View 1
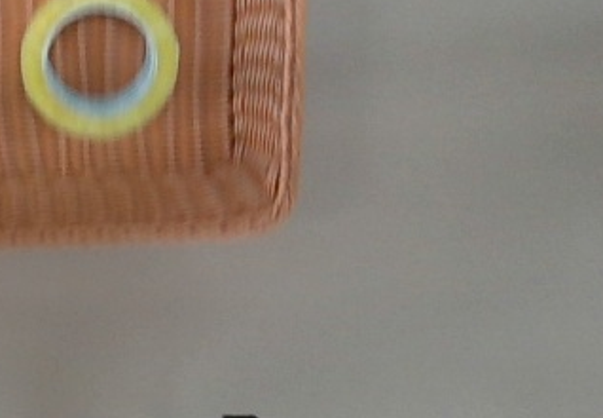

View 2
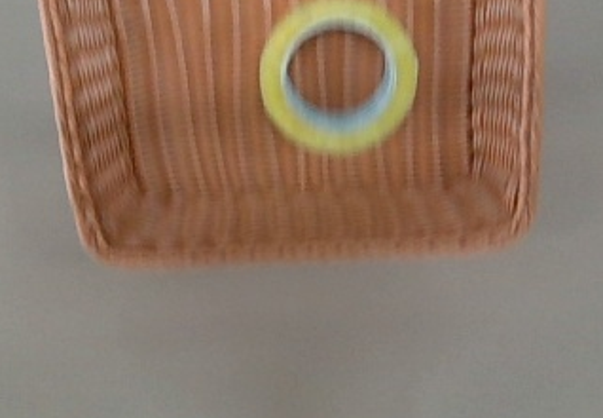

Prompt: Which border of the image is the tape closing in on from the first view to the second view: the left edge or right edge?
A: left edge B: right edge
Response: B

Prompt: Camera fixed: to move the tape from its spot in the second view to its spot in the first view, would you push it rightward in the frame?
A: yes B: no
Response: B

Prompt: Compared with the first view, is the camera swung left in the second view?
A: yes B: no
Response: A

